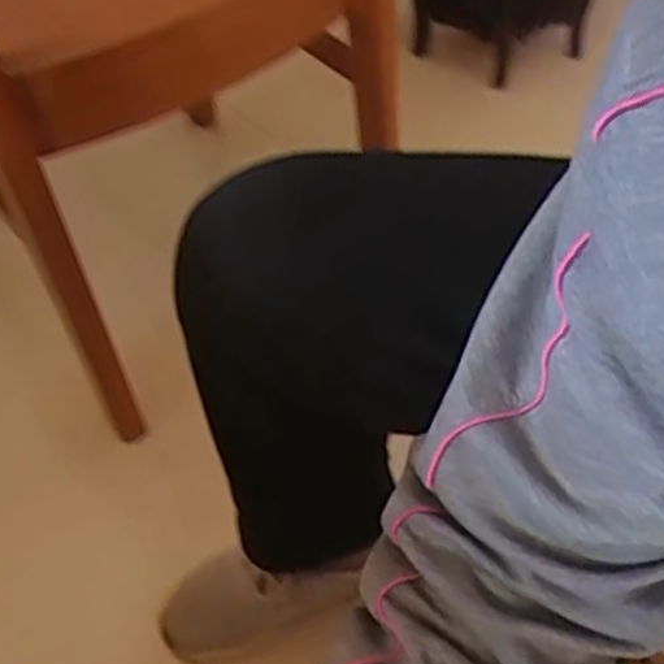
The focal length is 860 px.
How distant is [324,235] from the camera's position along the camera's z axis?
0.532m

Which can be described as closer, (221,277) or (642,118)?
(642,118)

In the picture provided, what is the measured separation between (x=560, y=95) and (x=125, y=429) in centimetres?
98.7

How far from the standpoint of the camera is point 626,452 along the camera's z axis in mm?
273

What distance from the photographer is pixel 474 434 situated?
32.3 centimetres

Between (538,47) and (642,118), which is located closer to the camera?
(642,118)

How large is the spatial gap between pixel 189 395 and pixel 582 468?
3.877ft

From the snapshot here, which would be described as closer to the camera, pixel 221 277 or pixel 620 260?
pixel 620 260

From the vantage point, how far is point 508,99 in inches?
56.68

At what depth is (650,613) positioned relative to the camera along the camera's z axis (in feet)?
1.103

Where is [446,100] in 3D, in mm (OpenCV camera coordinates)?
(185, -374, 1393)

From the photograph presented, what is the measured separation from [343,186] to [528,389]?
21.9 cm

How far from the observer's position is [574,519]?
0.303 metres

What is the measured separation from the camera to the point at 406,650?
349mm

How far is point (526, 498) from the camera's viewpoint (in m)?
0.315

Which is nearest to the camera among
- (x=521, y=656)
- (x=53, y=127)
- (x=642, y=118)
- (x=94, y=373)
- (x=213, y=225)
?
(x=642, y=118)

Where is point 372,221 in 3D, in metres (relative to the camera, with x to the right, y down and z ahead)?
(0.025, -0.069, 0.542)

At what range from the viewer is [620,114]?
215 mm

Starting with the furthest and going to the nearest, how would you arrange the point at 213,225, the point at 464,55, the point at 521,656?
the point at 464,55, the point at 213,225, the point at 521,656

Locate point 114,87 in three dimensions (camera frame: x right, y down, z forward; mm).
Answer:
(-176, -198, 702)

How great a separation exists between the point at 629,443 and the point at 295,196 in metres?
0.275

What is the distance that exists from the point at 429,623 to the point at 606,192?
211mm

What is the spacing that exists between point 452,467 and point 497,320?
6.0cm
